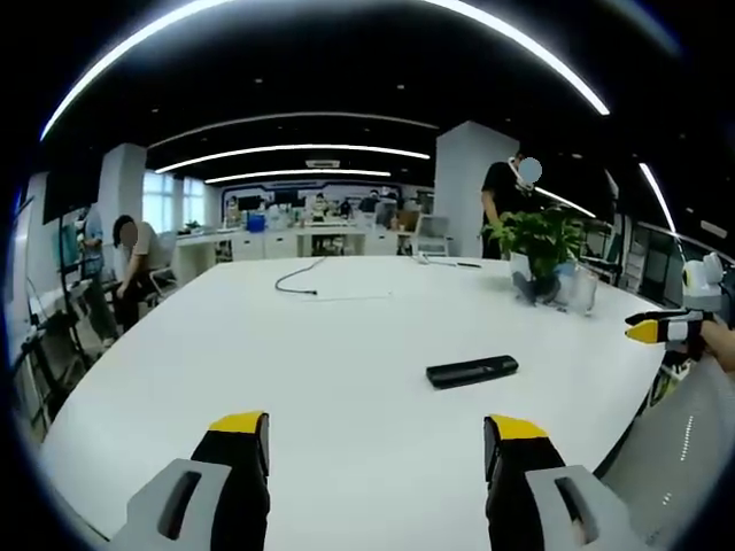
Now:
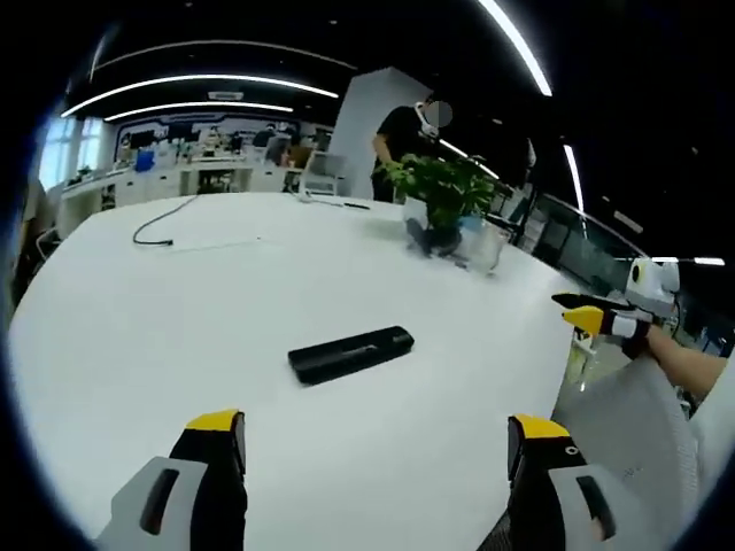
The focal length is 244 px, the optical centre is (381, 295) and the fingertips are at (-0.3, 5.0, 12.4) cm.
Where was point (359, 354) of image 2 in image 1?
[477, 372]
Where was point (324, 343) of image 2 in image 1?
[452, 364]
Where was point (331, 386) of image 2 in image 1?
[455, 392]
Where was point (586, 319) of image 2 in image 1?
[644, 332]
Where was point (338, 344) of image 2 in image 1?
[462, 365]
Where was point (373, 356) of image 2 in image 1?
[488, 374]
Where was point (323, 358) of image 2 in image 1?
[450, 373]
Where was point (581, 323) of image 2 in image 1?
[641, 336]
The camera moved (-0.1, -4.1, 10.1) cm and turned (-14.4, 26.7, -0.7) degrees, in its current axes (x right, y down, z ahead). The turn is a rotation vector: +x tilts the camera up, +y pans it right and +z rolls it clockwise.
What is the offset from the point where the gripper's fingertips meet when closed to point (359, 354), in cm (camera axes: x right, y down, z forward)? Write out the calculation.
In image 1: (477, 372)
Lens distortion: too large to triangulate
Estimated depth ≈ 25.7 cm
Right of the camera = (x - centre x) · depth / focal length = (359 - 381) · 25.7 / 244 = -2.3 cm
Down from the camera = (y - centre y) · depth / focal length = (354 - 295) · 25.7 / 244 = 6.2 cm
Offset = (right, down, depth) - fingertips = (-2.3, 6.2, 25.7) - (-0.3, 5.0, 12.4) = (-2.0, 1.2, 13.3) cm
If I closed now, would that point be between the fingertips? no
